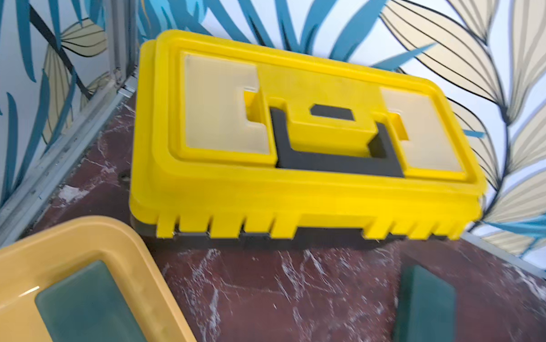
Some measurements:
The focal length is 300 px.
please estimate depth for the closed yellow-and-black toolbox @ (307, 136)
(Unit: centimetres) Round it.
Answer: ~29 cm
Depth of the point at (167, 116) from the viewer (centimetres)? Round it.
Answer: ~23 cm
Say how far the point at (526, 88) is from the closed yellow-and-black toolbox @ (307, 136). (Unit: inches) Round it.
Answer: ~12 in
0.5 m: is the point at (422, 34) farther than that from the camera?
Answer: no
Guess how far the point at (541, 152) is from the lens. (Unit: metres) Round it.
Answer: ~0.47 m
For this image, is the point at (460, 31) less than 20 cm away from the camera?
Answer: no
